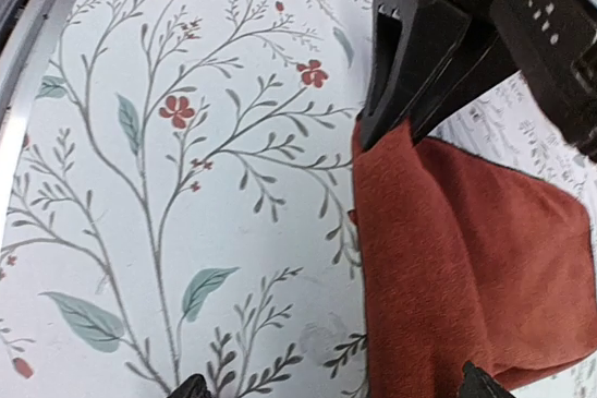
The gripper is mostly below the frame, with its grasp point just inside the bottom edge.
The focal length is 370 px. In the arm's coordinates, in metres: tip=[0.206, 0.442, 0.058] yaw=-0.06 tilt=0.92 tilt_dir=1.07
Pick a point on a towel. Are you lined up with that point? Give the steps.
Towel: pixel (476, 249)
Where the gripper would land if lowered straight down: (274, 376)
Error right in the image ≈ 0.109 m
Error up in the image ≈ 0.060 m
Image right, in the arm's axes = (cos(yaw), sin(yaw)) = (cos(-0.06), sin(-0.06)) = (0.998, -0.060)
Image up, in the arm's axes = (-sin(yaw), cos(yaw)) = (0.060, 0.998)
Move = error right × image right + error up × image up = 0.109 × (0.998, -0.060) + 0.060 × (0.060, 0.998) = (0.112, 0.053) m
New position = tip + move = (0.206, 0.442) + (0.112, 0.053) = (0.318, 0.495) m
Length of the move = √(0.112² + 0.053²) = 0.124 m
Lined up (within 0.02 m)? 0.124 ≥ 0.02, so no
